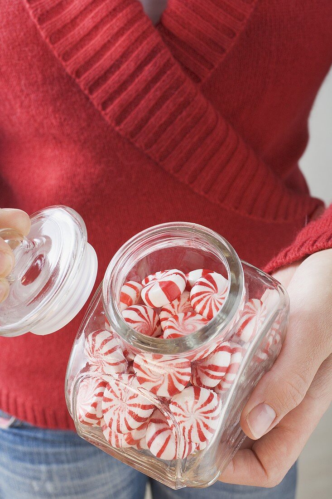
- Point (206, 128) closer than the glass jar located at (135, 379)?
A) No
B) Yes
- A
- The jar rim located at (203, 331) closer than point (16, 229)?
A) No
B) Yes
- B
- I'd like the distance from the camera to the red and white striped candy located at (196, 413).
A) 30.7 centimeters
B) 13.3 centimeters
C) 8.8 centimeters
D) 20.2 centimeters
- A
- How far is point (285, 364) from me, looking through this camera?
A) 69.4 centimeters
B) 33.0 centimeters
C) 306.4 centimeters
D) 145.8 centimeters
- B
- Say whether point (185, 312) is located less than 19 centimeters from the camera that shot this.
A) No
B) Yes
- A
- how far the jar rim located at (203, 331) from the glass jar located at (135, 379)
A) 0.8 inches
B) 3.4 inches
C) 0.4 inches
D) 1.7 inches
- D
